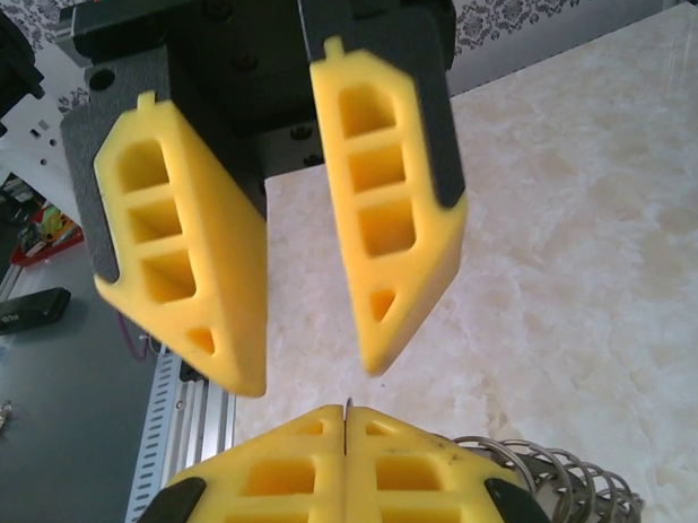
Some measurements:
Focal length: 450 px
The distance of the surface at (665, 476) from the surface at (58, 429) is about 0.685 metres.
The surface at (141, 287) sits 0.092 metres from the camera.
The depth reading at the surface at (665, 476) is 0.328 metres.
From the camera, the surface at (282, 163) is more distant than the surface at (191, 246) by 0.057 metres.
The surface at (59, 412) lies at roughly 0.609 metres from the camera.
